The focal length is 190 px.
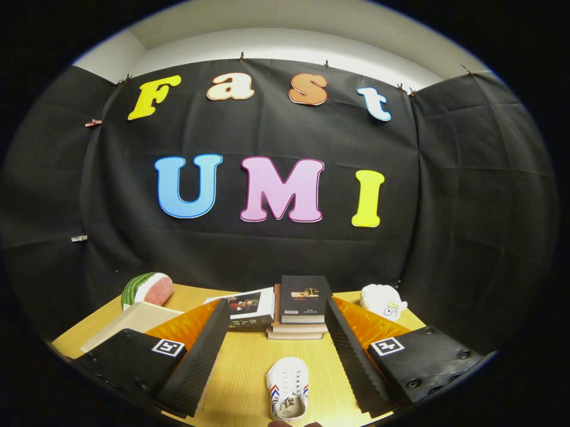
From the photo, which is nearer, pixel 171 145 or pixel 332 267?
pixel 171 145

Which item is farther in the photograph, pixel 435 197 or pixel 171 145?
pixel 435 197

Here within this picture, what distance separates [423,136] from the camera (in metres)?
0.926

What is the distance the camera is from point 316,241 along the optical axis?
90.8cm

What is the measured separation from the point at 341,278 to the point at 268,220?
0.521m

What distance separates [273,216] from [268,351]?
24.75 inches

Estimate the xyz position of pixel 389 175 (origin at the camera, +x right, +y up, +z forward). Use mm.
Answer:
(567, 244, 938)

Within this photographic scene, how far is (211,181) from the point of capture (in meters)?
0.815

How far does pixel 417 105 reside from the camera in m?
0.910

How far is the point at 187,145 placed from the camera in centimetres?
77.6

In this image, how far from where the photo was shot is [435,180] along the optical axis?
87.6cm

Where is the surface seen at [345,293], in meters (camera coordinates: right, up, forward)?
(0.270, -0.404, 0.770)

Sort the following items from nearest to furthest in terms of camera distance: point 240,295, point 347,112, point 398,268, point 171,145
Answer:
point 240,295
point 171,145
point 347,112
point 398,268

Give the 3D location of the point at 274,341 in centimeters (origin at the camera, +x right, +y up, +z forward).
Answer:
(-3.1, -43.0, 45.2)

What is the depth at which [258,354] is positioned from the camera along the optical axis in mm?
388

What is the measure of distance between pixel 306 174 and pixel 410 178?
64.6cm

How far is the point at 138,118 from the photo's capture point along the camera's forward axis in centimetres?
70.6

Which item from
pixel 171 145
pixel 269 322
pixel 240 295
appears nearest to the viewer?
pixel 269 322

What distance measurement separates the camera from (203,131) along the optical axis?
781mm

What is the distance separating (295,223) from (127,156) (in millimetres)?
970

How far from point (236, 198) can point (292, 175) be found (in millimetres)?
276

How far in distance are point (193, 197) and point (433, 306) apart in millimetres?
1441

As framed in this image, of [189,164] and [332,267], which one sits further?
[332,267]
